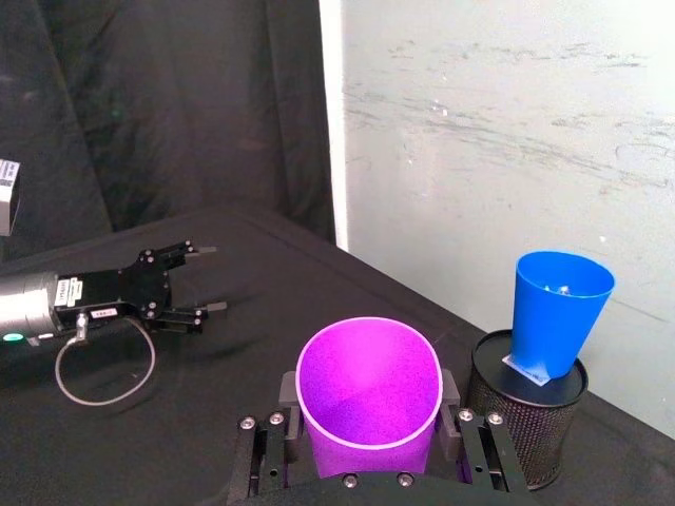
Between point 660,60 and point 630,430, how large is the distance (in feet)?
1.401

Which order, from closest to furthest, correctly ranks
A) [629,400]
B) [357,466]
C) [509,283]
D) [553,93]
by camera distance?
[357,466], [553,93], [629,400], [509,283]

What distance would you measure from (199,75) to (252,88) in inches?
4.19

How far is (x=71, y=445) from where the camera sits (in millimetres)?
383

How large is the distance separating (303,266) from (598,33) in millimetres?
513

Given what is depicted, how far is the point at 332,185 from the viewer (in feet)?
3.612

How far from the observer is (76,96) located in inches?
27.15

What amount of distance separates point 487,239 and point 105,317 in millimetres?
648

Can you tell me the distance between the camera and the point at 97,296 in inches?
15.20

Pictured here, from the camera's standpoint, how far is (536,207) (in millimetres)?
682

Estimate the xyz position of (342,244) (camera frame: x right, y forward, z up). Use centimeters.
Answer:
(1.6, 120.8, 2.8)

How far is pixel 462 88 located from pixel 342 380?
68.9cm

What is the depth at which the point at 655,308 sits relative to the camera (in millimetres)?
582

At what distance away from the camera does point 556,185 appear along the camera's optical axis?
64.4cm

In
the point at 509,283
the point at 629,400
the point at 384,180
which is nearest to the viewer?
the point at 629,400

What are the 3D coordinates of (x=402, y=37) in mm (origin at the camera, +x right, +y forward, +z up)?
(127, 799, 419)

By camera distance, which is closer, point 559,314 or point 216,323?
point 559,314

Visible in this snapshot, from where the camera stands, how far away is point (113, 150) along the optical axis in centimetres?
75.7

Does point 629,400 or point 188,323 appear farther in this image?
point 629,400

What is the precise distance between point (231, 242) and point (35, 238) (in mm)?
346

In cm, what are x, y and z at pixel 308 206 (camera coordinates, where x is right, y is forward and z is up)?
(-7.1, 105.6, 12.1)

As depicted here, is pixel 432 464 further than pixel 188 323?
No

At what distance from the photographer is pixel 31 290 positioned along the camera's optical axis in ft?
1.189
